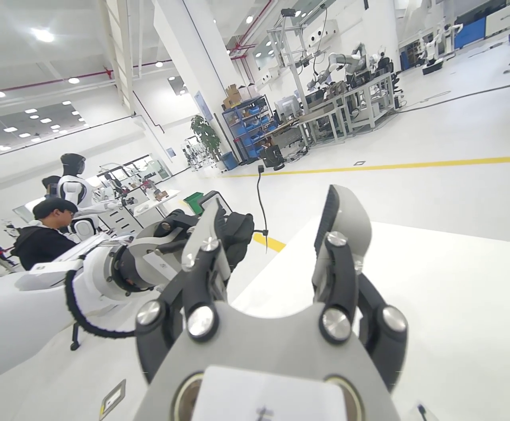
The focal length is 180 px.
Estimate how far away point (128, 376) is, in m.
1.115
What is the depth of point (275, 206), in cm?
228.0
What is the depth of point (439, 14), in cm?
463.6
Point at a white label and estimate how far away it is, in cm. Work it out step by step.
Position in the image: (231, 394)
Edges: (199, 393), (342, 393)
Size in pixels = 342 - 199 = 143 px
Actual size ≈ 3.4 cm
Distance = focal length · actual size / size in pixels = 180 · 3.4 / 143 = 4.3 cm
